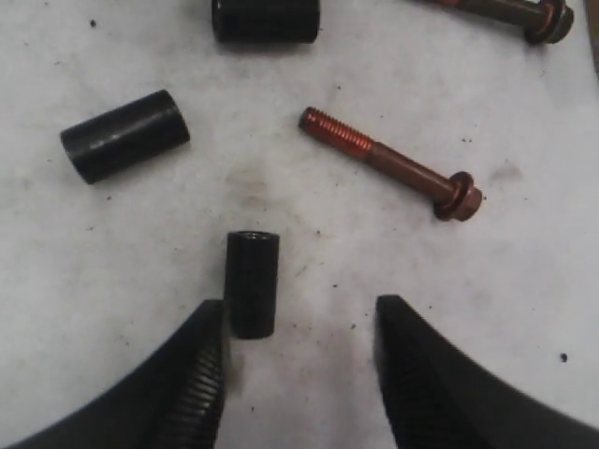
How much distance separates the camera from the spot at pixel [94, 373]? Around 14.8 cm.
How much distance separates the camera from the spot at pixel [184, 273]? Around 15.4 cm.
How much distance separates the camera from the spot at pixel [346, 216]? Around 16.9 cm.
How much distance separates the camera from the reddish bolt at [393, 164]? Around 16.4 cm.
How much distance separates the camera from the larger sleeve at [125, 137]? Around 13.3 cm.
